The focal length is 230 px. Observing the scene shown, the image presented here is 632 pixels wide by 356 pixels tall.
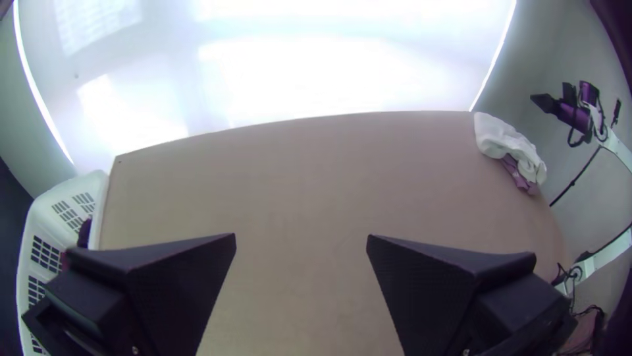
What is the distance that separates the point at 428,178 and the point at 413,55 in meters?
0.518

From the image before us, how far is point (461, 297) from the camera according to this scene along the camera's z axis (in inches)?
1.60

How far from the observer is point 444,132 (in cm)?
53.6

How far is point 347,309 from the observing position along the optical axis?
0.884ft

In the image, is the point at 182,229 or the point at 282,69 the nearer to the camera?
the point at 182,229

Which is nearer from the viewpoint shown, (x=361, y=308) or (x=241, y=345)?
(x=241, y=345)

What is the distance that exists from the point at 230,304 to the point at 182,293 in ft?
0.801

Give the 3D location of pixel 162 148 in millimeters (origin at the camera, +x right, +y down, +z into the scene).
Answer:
(-305, -75, 433)

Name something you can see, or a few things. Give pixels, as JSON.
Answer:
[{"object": "white cloth", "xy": [504, 139]}]

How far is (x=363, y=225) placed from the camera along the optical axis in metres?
0.352

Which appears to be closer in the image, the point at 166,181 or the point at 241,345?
the point at 241,345

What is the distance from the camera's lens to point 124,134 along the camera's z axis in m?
0.587

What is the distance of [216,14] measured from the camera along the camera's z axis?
42.8cm

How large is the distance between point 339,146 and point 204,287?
1.378 feet

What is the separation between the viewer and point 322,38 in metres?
0.558

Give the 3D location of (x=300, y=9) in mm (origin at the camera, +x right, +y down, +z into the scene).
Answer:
(1, -459, 476)

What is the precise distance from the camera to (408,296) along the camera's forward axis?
6.6 centimetres

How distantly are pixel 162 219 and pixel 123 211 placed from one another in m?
0.100
